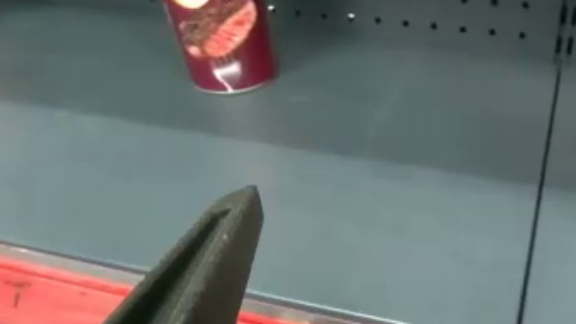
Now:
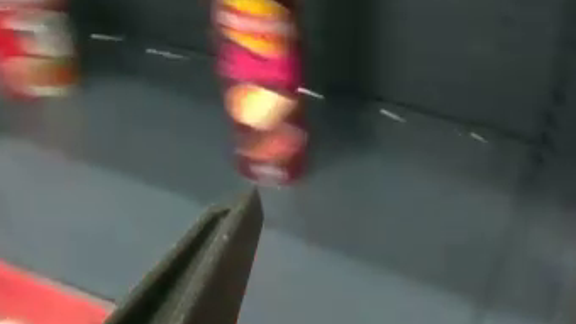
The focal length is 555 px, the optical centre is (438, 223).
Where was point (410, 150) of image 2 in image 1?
[405, 32]
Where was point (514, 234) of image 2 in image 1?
[555, 105]
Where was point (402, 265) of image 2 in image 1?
[421, 156]
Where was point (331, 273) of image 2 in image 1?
[330, 178]
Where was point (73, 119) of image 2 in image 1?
out of view
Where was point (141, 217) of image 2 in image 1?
[71, 148]
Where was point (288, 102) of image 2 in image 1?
out of view
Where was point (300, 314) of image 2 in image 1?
[297, 231]
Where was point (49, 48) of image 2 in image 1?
out of view
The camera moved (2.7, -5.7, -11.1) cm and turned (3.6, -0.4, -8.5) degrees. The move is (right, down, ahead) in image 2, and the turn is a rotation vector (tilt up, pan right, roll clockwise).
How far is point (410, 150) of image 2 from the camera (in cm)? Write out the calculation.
Match in image 1: (405, 32)
Lens distortion: small
With the camera's turn undone = (405, 32) rotated by (-3.6, 0.4, 8.5) degrees = (435, 68)
Parallax in y = 68 − 150 = -82 px
Pixels from centre = 68 − 223 = -155 px
Depth = (focal length × move down − pixels from centre × move ahead) / parallax = (555 × (-5.7) − (-155) × (-11.1)) / (-82) = (-3163.5 − 1720.5) / (-82) = -4884 / (-82) = 59.6 cm
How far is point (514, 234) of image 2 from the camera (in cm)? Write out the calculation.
Match in image 1: (555, 105)
Lens distortion: small
With the camera's turn undone = (555, 105) rotated by (-3.6, 0.4, 8.5) degrees = (571, 159)
Parallax in y = 159 − 234 = -75 px
Pixels from centre = 159 − 223 = -64 px
Depth = (focal length × move down − pixels from centre × move ahead) / parallax = (555 × (-5.7) − (-64) × (-11.1)) / (-75) = (-3163.5 − 710.4) / (-75) = -3873.9 / (-75) = 51.7 cm
